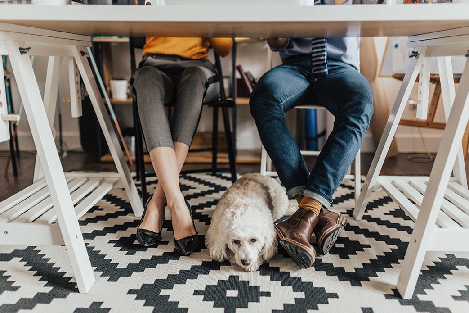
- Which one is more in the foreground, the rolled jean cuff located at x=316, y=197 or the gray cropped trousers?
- the rolled jean cuff
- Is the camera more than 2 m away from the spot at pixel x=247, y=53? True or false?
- true
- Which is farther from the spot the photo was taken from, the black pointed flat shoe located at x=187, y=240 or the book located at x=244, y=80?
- the book
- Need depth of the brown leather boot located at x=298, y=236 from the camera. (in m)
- 1.60 m
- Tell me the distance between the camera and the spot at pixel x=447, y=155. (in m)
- 1.43 m
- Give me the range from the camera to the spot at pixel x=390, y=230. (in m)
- 1.88 m
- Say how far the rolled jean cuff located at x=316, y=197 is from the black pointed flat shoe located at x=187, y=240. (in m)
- 0.41 m
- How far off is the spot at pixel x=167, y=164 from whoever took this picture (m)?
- 1.71 m
